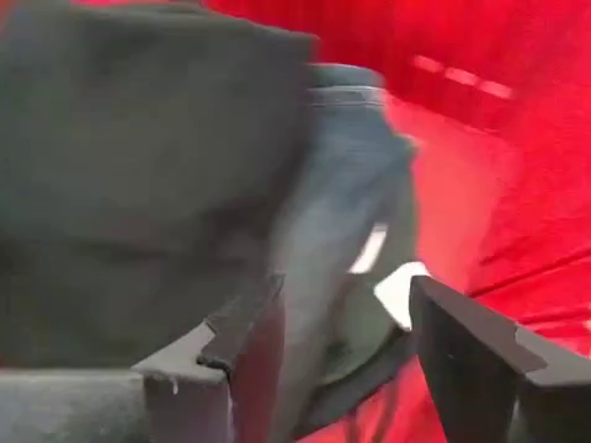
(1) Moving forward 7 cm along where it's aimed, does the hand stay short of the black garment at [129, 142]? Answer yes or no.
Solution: Yes
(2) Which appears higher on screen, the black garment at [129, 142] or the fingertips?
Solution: The black garment at [129, 142]
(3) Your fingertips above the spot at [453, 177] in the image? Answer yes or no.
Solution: No
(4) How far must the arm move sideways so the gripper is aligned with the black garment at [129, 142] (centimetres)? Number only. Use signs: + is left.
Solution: +10.8
